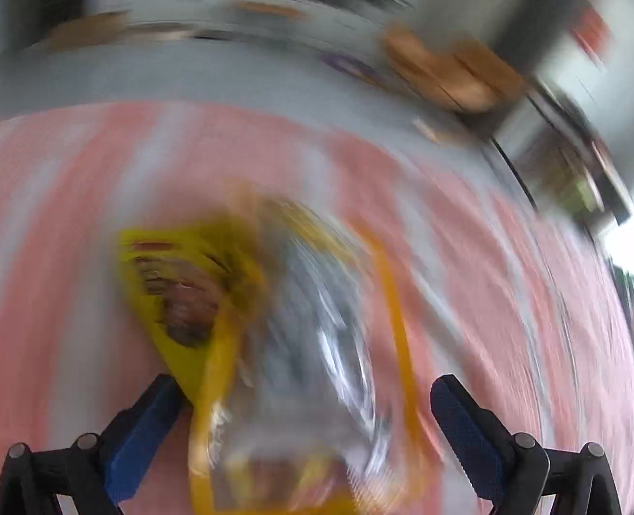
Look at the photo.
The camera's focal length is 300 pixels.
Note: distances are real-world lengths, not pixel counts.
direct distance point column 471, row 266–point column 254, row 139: 6.8 inches.
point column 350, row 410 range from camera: 3.5 inches.
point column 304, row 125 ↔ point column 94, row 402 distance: 8.6 inches.
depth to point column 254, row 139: 7.3 inches.
